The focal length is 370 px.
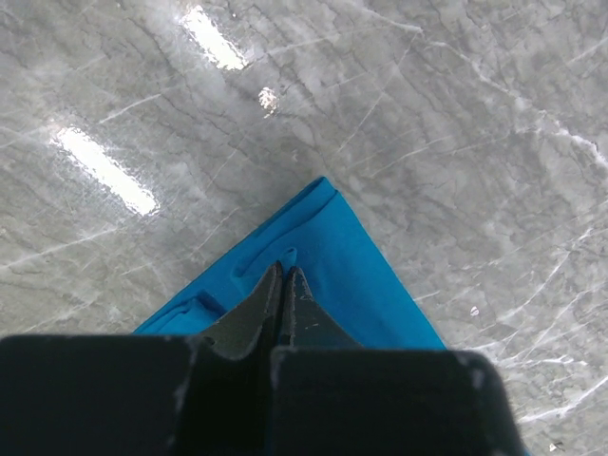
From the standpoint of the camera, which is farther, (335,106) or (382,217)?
(382,217)

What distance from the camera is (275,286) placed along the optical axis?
0.12 metres

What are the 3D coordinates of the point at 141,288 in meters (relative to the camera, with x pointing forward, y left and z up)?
(0.199, 0.087, -0.031)

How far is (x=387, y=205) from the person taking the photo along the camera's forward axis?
0.21 metres

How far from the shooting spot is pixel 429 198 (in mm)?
212

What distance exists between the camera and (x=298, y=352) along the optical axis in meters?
0.03

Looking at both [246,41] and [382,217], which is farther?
[382,217]

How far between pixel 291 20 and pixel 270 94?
34mm

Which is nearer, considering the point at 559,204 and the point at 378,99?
the point at 378,99

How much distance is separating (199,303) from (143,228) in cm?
5.0

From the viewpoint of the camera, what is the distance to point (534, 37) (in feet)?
0.63

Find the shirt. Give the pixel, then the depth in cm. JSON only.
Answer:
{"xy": [356, 275], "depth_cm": 22.1}

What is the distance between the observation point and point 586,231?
0.24m

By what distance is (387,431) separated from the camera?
29mm

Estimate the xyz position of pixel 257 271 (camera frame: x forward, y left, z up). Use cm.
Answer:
(20.5, 2.5, -2.2)

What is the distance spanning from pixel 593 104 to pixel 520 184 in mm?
59

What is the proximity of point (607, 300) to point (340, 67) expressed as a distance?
0.26 meters

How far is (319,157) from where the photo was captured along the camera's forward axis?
19.3cm
